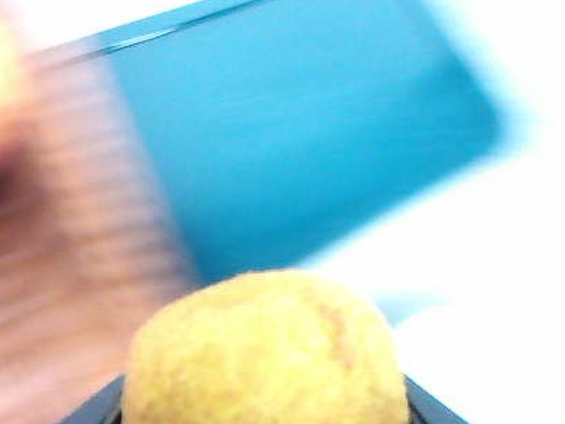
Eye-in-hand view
Q: What's the length of the vector from the spot at (x=309, y=268) to the spot at (x=481, y=342) (centimeters)?
A: 10
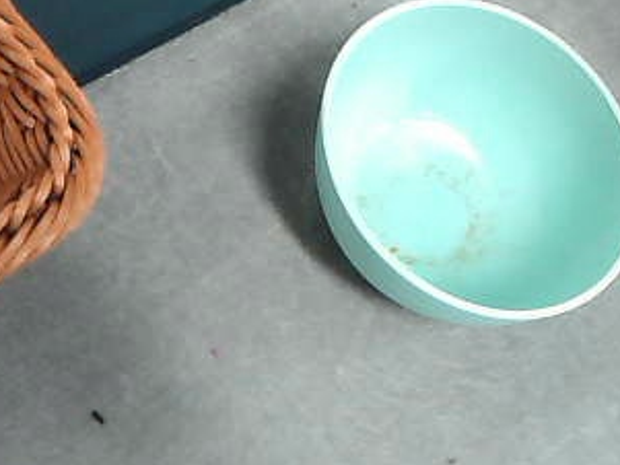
Q: What's the length of the vector from the spot at (x=33, y=272) to the spot at (x=448, y=239) (centimeters)?
A: 15
